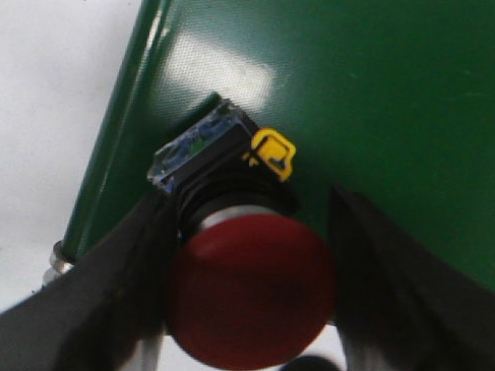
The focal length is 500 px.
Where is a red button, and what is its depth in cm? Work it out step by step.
Pixel: (252, 288)
Endpoints: (167, 292), (335, 292)
Size in pixels = 335 − 167 = 168 px
True size ≈ 3.8 cm
Depth = focal length × true size ÷ size in pixels = 500 × 3.8 ÷ 168 = 11.3 cm
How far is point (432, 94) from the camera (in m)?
0.199
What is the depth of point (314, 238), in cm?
11.3
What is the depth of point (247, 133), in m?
0.148
